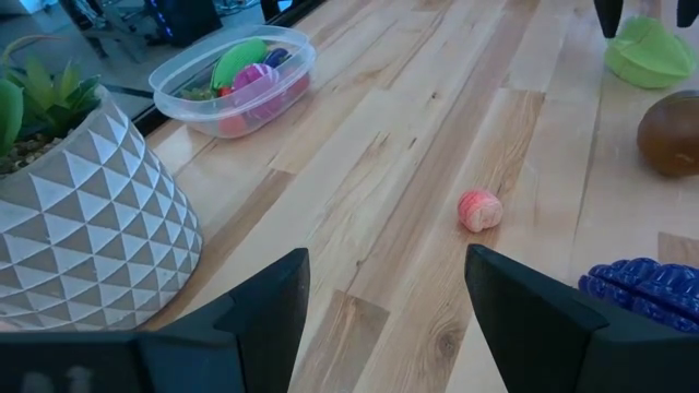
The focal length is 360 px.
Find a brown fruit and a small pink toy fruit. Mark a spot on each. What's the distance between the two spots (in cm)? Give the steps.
Brown fruit: at (668, 127), depth ≈ 22.5 cm
Small pink toy fruit: at (478, 203), depth ≈ 23.0 cm
Gap in the image plane ≈ 13.1 cm
Depth gap = 23.0 - 22.5 = 0.5 cm
Straight-line distance = √(gap in the image plane² + depth gap²) = √(13.1² + 0.5²) = 13.1 cm
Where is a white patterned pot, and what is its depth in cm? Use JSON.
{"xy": [101, 238], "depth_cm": 19.4}
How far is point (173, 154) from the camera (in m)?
0.382
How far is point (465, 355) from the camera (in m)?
0.192
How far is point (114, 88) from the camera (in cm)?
264.7
